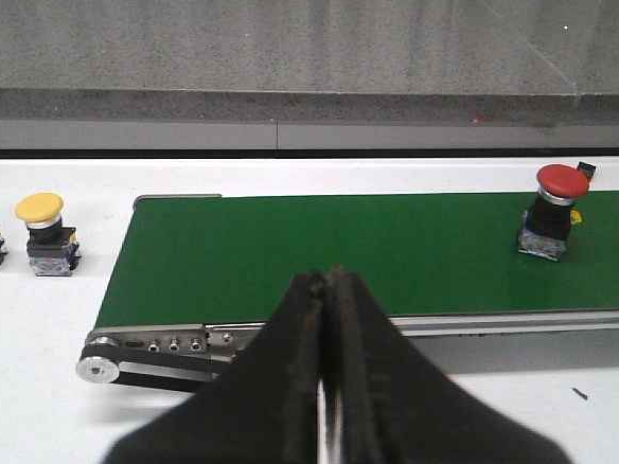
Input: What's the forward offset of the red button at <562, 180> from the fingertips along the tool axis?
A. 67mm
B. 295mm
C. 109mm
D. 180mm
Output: B
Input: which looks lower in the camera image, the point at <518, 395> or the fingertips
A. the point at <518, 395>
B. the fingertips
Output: A
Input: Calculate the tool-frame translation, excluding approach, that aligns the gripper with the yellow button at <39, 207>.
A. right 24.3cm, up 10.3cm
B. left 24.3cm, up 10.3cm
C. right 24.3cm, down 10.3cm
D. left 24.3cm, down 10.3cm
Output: D
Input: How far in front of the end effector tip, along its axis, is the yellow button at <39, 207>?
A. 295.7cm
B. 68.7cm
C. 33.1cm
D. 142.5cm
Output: C
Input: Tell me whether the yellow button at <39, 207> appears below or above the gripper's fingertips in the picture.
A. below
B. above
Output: B
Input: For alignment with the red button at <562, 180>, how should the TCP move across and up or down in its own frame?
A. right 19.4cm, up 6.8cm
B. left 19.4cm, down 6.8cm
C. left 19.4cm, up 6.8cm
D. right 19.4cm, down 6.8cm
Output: D
